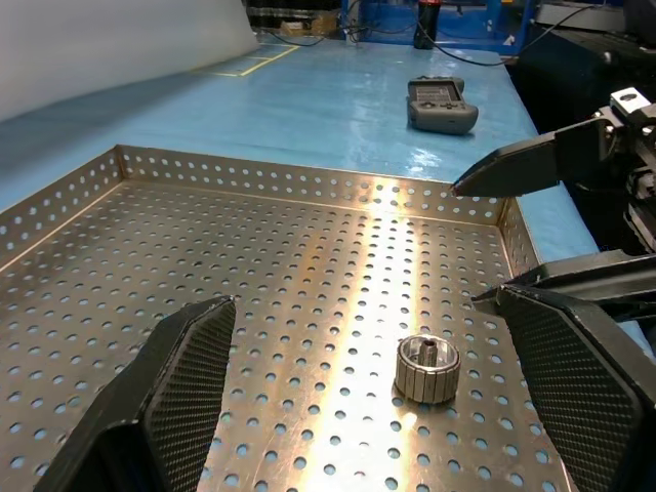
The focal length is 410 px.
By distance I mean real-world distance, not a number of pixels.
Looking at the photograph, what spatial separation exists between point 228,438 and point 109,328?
0.109 metres

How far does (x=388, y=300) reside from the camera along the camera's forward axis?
0.275m

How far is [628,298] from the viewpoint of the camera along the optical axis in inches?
5.08

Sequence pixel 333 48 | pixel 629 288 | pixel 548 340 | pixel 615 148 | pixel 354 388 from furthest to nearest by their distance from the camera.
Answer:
pixel 333 48
pixel 354 388
pixel 615 148
pixel 629 288
pixel 548 340

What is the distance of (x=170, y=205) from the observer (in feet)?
1.185

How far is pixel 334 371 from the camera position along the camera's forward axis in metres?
0.229

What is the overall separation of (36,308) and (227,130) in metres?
0.328

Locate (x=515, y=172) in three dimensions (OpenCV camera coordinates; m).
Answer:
(0.097, -0.039, 0.207)

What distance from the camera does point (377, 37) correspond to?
1.060m

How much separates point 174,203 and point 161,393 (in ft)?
1.071

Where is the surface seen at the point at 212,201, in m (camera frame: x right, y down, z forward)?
(-0.106, -0.043, 0.371)

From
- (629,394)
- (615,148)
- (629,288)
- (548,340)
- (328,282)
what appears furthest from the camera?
(328,282)

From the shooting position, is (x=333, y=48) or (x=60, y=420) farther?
(x=333, y=48)

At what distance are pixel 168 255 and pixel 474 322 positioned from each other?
22.5 centimetres

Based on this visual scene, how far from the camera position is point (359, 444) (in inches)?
7.73

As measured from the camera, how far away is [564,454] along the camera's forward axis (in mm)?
78

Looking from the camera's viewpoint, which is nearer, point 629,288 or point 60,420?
point 629,288

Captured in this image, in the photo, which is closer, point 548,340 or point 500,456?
point 548,340

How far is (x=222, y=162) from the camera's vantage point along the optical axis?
1.195 ft

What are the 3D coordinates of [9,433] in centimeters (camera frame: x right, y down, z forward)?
(-15.5, 9.1, 19.4)

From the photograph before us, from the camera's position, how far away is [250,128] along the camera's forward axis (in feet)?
1.734

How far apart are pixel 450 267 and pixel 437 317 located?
5.8 centimetres

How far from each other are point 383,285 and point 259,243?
10.5 centimetres
